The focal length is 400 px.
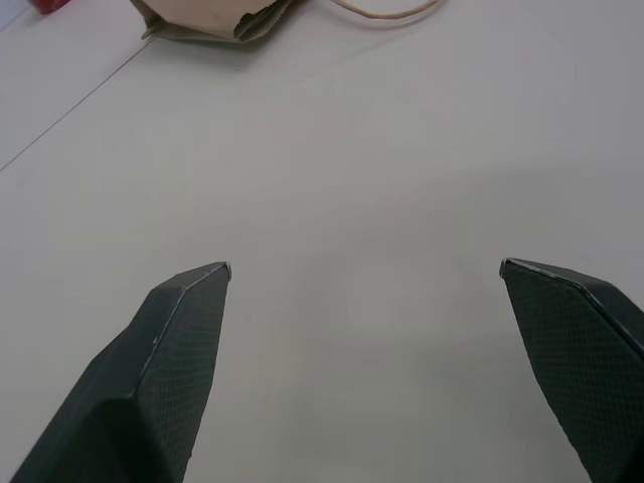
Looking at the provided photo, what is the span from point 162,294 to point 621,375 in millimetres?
77

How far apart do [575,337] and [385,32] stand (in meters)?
0.187

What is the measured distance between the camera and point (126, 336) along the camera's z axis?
6.3cm

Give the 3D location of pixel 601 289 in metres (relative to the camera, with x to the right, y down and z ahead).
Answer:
(0.051, 0.008, 0.070)

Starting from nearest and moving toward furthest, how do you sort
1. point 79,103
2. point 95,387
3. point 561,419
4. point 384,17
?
point 95,387 → point 561,419 → point 384,17 → point 79,103

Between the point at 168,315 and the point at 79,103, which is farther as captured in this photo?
the point at 79,103

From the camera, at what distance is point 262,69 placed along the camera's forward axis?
237 millimetres

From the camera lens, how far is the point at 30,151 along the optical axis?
11.66 inches

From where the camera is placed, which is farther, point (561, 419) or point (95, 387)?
point (561, 419)

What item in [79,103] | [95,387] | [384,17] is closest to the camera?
[95,387]

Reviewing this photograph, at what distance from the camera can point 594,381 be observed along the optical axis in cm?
6.7

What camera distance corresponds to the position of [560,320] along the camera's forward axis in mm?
77

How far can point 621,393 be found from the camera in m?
0.062

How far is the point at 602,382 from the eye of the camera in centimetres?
6.6

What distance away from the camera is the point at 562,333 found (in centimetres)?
7.6

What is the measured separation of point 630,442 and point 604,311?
0.020 m

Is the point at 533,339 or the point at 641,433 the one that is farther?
the point at 533,339

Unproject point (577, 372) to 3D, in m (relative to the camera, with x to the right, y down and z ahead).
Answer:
(0.047, 0.024, 0.072)

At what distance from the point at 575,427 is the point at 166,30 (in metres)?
0.310

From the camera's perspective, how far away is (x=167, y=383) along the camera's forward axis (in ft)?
0.207

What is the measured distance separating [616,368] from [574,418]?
17 millimetres

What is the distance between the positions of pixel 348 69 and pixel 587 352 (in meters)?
0.178

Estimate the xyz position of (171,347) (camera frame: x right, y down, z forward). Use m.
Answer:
(-0.024, 0.017, 0.065)
